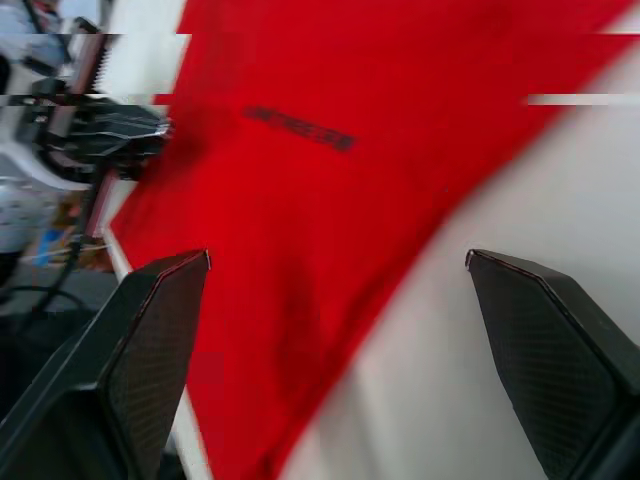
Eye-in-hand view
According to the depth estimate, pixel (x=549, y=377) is 0.068 m from the camera.
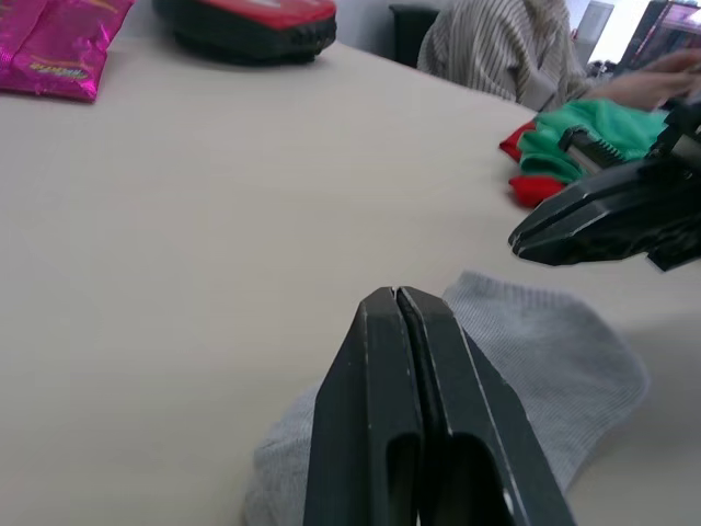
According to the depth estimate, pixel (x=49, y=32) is 0.390 m from the camera.
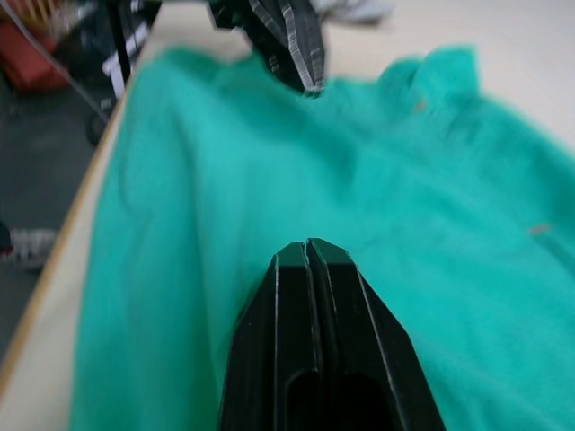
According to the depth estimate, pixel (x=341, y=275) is 0.072 m from the camera.
